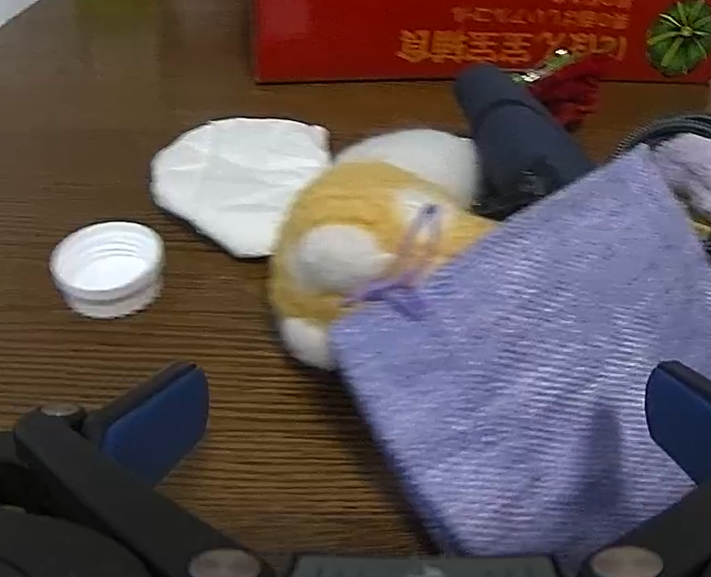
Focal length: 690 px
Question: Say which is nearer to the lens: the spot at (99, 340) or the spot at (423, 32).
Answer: The spot at (99, 340)

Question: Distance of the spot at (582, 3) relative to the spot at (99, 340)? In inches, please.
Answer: 13.4 in

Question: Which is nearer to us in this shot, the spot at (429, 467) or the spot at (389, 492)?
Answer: The spot at (429, 467)

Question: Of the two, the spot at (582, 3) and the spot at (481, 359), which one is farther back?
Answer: The spot at (582, 3)

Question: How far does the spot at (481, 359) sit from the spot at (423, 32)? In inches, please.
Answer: 11.0 in

